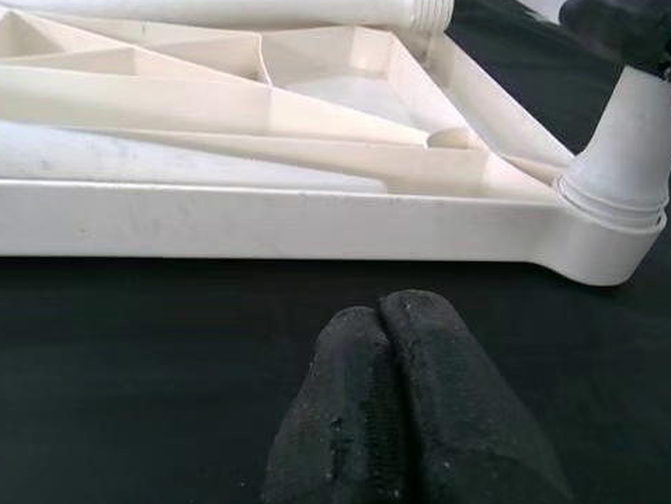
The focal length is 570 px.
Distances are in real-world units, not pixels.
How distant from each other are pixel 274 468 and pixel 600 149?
0.729 ft

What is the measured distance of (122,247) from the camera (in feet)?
0.747

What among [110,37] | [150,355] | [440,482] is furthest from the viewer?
[110,37]

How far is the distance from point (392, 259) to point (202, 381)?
0.312 feet

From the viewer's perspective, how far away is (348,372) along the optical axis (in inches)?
2.75

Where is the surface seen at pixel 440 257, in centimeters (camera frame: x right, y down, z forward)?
(4.5, 0.2, 24.6)

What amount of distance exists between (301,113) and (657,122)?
0.144 metres

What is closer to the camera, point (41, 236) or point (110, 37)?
point (41, 236)

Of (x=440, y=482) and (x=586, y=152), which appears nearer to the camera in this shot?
(x=440, y=482)

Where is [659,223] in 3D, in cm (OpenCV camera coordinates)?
(14.3, -1.2, 24.7)

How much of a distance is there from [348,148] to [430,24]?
0.205 meters

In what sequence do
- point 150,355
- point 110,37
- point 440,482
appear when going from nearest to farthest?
1. point 440,482
2. point 150,355
3. point 110,37

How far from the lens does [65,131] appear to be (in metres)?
0.234

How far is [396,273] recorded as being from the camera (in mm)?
245

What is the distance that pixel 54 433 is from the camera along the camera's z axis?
17.1cm

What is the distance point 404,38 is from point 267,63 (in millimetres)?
110

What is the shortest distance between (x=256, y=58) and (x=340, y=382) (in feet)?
0.961

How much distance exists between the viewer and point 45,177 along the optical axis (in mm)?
220

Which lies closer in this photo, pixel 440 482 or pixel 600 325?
pixel 440 482

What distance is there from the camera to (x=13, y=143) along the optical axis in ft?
0.737

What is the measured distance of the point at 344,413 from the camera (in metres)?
0.063

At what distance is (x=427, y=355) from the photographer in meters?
0.072

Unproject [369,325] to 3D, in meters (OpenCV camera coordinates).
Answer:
(0.005, 0.010, 0.081)
